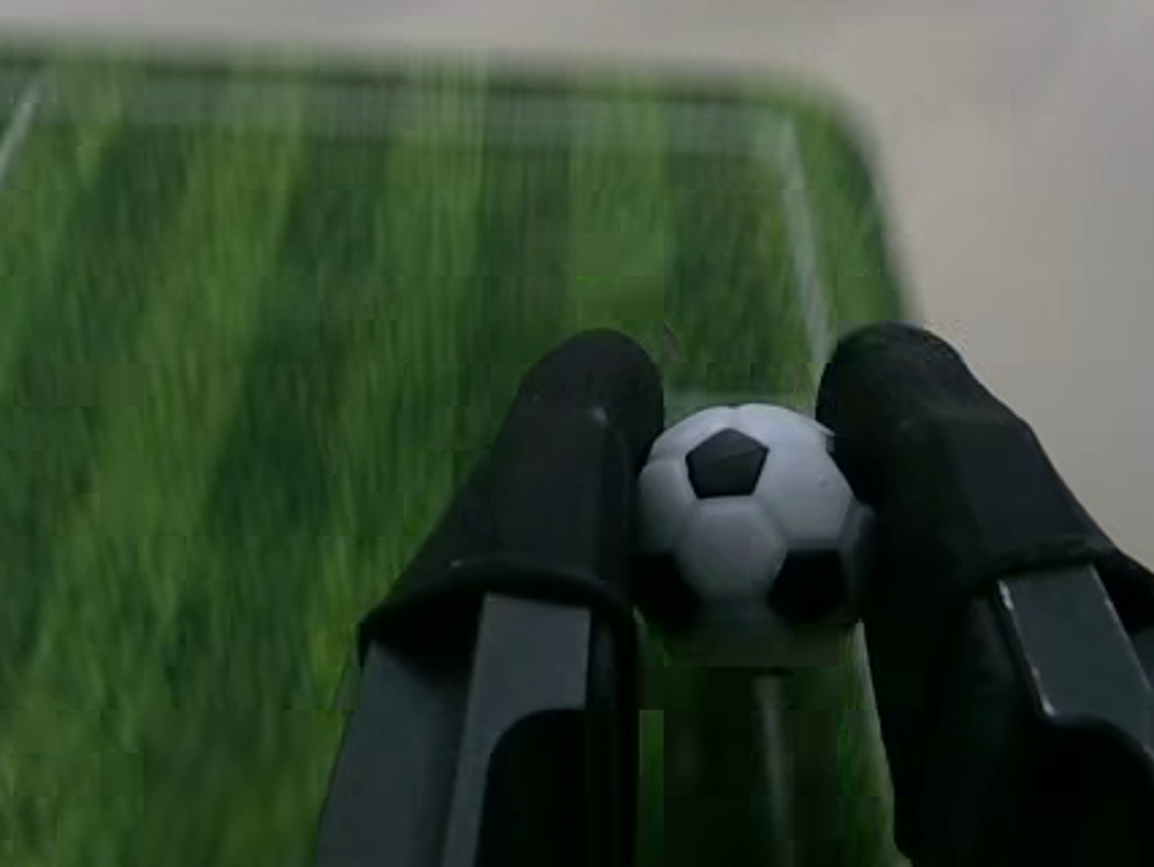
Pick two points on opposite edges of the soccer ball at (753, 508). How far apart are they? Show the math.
Real size ≈ 2.1 cm
Opposite edges: (745, 664), (759, 405)
Size in pixels = √((759 − 745)² + (664 − 405)²) = 259 px
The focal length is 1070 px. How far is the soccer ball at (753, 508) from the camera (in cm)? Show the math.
Distance from the camera = focal length × real size ÷ size in pixels = 1070 × 2.1 ÷ 259 = 8.7 cm
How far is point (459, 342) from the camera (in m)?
0.14
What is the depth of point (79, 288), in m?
0.15
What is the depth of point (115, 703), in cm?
11.2
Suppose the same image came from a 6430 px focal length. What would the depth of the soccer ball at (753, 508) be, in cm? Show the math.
Distance from the camera = focal length × real size ÷ size in pixels = 6430 × 2.1 ÷ 259 = 52.1 cm
